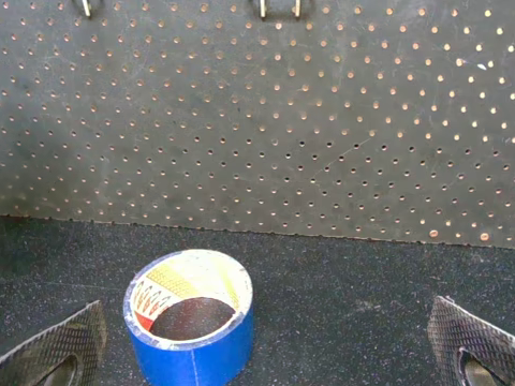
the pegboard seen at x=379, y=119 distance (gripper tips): 26 cm.
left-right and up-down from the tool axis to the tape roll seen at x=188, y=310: Left by 7 cm, then down by 15 cm.
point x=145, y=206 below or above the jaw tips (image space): Above.
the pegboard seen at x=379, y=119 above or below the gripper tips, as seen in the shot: Above.
